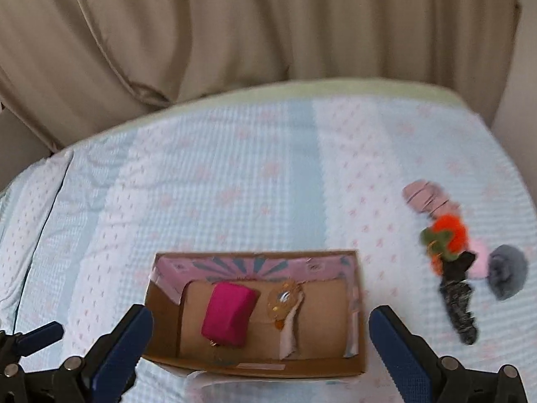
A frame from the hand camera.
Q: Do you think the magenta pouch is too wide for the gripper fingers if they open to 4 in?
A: No.
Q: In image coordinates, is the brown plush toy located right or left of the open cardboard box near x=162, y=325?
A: Right.
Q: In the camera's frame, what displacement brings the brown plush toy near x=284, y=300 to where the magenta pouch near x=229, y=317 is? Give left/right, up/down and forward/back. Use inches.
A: 3.2 in left, 1.0 in down, 0.4 in back.
